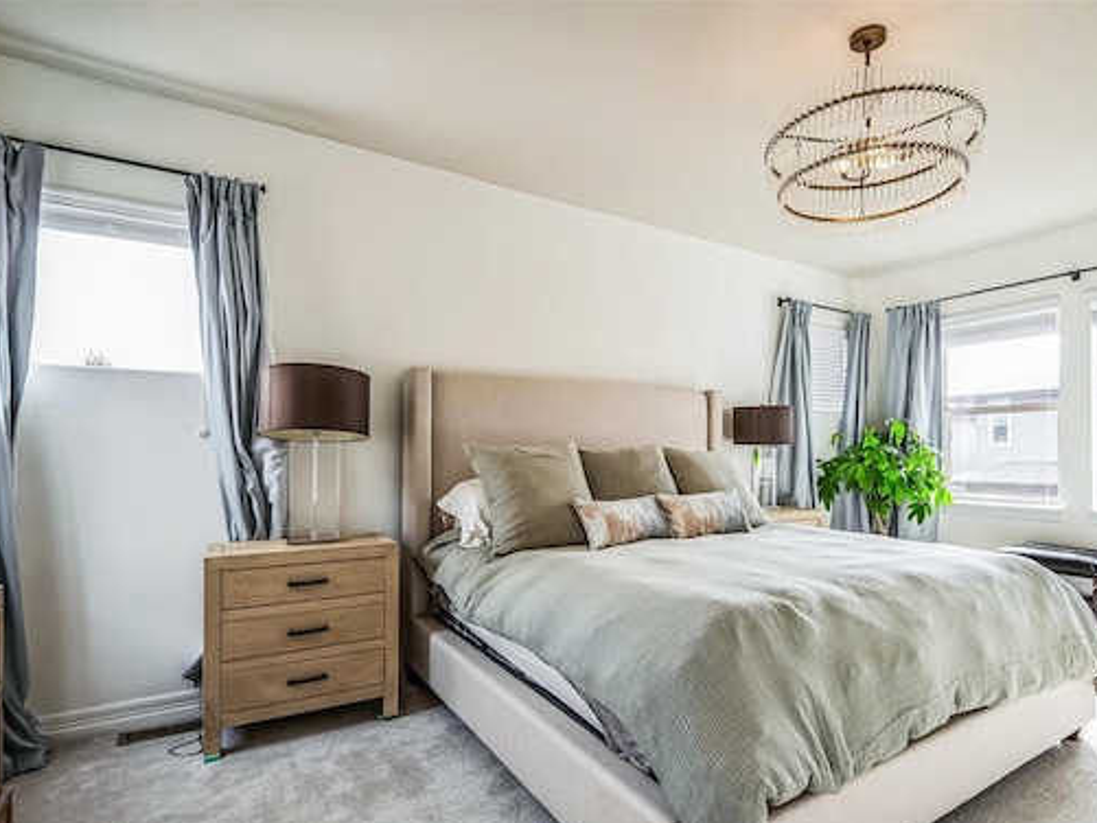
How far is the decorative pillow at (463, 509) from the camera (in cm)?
268.8
